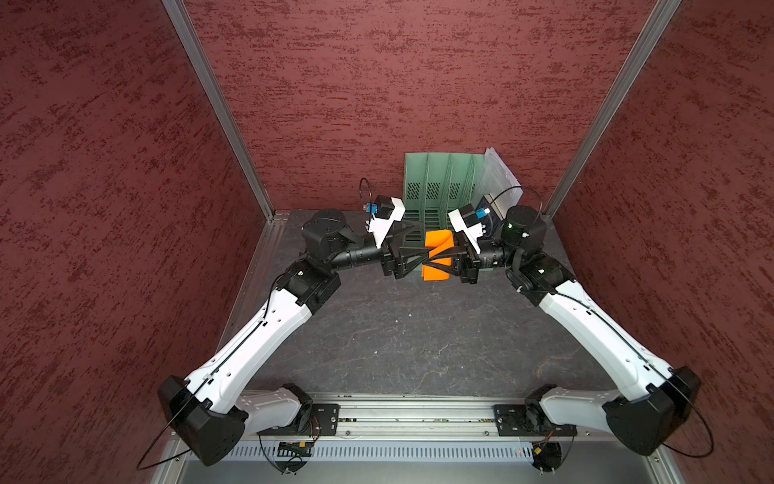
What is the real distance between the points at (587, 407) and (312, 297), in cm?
52.4
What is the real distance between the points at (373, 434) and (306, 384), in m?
0.222
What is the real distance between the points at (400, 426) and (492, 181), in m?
0.803
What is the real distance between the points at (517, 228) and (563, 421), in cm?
42.7
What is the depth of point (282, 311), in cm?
45.7
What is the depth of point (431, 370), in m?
0.838
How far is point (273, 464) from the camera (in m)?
0.696
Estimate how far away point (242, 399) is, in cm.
50.8
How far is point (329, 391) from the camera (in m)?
0.804
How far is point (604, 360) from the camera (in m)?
0.448
